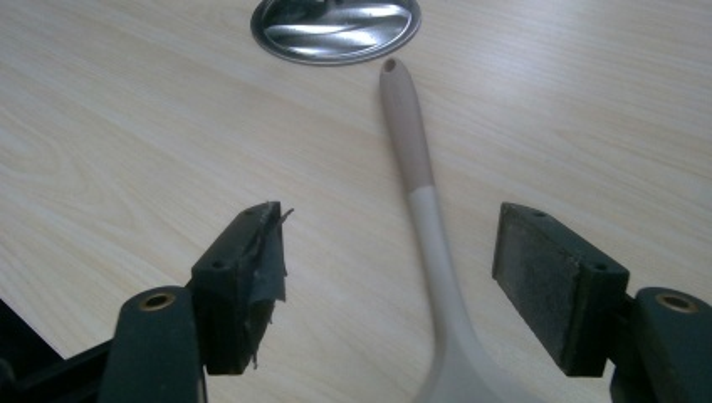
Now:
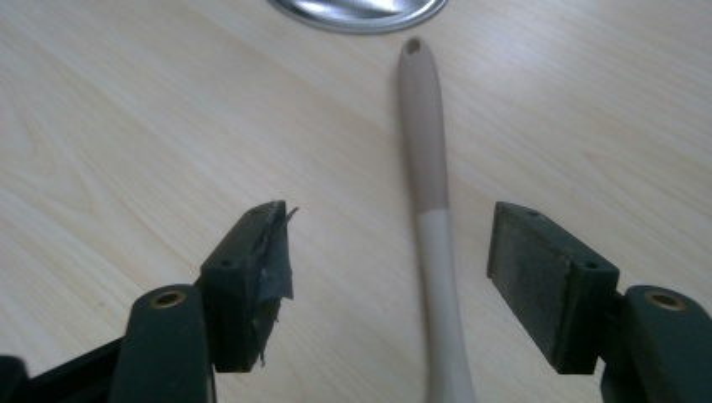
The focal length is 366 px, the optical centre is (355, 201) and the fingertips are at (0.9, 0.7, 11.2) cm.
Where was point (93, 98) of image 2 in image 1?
[130, 142]
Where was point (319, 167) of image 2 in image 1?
[321, 170]
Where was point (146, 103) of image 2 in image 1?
[173, 140]
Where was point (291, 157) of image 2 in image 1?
[296, 165]
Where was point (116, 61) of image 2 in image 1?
[147, 112]
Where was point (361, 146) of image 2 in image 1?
[355, 150]
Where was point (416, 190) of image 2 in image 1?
[404, 176]
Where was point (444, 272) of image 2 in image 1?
[437, 240]
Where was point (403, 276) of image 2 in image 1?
[405, 250]
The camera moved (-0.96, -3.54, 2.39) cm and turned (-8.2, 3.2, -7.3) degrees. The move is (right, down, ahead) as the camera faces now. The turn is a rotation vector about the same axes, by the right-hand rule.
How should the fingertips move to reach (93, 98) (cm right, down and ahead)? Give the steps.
Match in image 1: (130, 142)
Lens distortion: small
With the camera's turn undone = (130, 142) rotated by (8.2, -3.2, 7.3) degrees = (104, 51)
Disparity in y = 51 - 98 = -47 px
Pixels from centre = 51 - 201 = -150 px
Depth = (focal length * move down - pixels from centre * move ahead) / disparity = (366 * (-3.54) - (-150) * 2.39) / (-47) = (-1295.64 - (-358.5)) / (-47) = -937.14 / (-47) = 19.9 cm
Right of the camera ≈ -14.4 cm
Down from the camera ≈ -5.7 cm
From the fingertips = (right, down, depth) - fingertips = (-14.4, -5.7, 19.9) - (0.9, 0.7, 11.2) = (-15.3, -6.4, 8.7) cm
Between the fingers? no
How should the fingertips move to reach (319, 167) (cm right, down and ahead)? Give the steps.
Match in image 1: (321, 170)
Lens distortion: small
With the camera's turn undone = (321, 170) rotated by (8.2, -3.2, 7.3) degrees = (307, 110)
Disparity in y = 110 - 167 = -57 px
Pixels from centre = 110 - 201 = -91 px
Depth = (focal length * move down - pixels from centre * move ahead) / disparity = (366 * (-3.54) - (-91) * 2.39) / (-57) = (-1295.64 - (-217.49)) / (-57) = -1078.15 / (-57) = 18.9 cm
Right of the camera = (x - centre x) * depth / focal length = (319 - 355) * 18.9 / 366 = -1.9 cm
Down from the camera = (y - centre y) * depth / focal length = (167 - 201) * 18.9 / 366 = -1.8 cm
From the fingertips = (right, down, depth) - fingertips = (-1.9, -1.8, 18.9) - (0.9, 0.7, 11.2) = (-2.8, -2.5, 7.7) cm
Between the fingers? no
